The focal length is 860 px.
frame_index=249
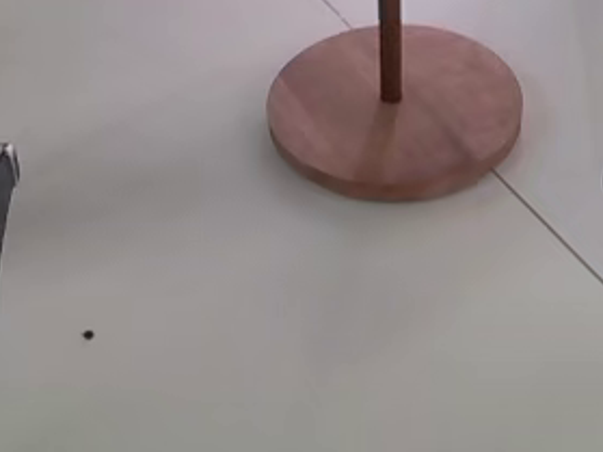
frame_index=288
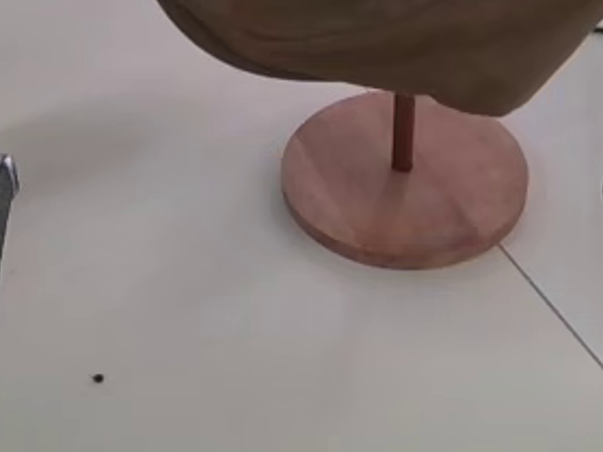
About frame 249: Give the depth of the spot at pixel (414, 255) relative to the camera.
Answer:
~17.2 inches
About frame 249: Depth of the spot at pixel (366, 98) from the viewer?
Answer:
~20.0 inches
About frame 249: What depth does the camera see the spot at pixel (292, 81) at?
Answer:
~20.6 inches
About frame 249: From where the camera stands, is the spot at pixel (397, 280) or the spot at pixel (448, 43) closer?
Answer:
the spot at pixel (397, 280)
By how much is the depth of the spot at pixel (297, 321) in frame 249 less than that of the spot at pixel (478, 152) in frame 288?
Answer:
4.4 inches
